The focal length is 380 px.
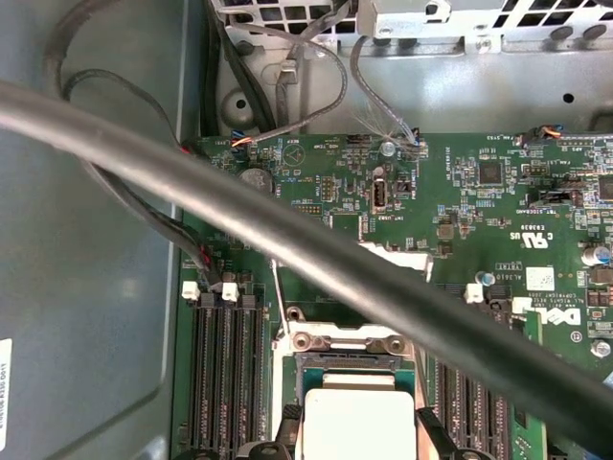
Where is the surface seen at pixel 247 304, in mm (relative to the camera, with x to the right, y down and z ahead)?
(-30, 35, 189)

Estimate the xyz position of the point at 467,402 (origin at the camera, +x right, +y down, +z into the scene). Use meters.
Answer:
(0.077, 0.081, 0.181)

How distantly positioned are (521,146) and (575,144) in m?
0.027

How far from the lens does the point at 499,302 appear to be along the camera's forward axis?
17.3 cm

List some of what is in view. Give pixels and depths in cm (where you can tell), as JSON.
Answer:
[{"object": "cpu", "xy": [356, 418], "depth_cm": 14.5}, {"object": "green motherboard", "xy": [497, 191], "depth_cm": 19.3}, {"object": "thick black cable", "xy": [239, 216]}, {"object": "pale strip", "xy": [401, 258]}]

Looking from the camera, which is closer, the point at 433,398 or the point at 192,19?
the point at 433,398

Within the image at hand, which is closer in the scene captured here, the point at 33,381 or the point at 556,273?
the point at 33,381

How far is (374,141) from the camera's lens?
7.89 inches

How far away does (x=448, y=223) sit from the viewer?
19.3 centimetres

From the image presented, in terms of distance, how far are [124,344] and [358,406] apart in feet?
0.329

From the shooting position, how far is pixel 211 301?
183mm

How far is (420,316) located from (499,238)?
0.177m

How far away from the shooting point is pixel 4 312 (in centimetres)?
10.2

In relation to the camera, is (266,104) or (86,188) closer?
(86,188)

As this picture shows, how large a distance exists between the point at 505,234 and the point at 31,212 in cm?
19.9

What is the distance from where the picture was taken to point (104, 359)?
5.73 inches

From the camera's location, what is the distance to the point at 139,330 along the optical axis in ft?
0.560

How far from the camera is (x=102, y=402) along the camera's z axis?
0.144 metres
